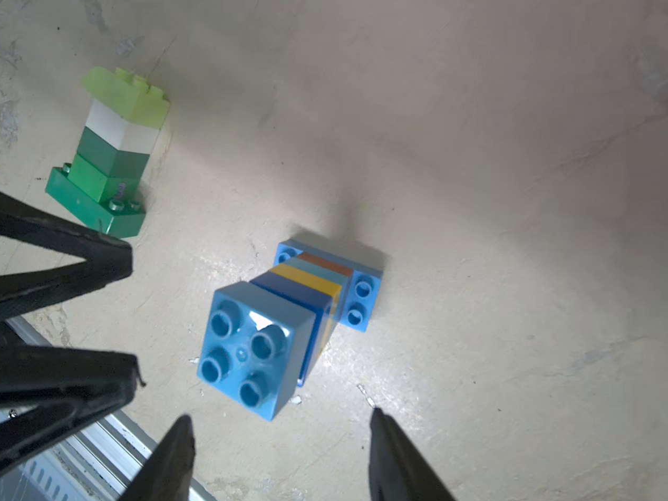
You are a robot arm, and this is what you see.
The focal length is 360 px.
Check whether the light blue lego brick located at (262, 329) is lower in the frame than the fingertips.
no
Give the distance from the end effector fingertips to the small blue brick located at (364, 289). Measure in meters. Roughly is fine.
0.12
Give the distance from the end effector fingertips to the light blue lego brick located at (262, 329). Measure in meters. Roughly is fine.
0.03
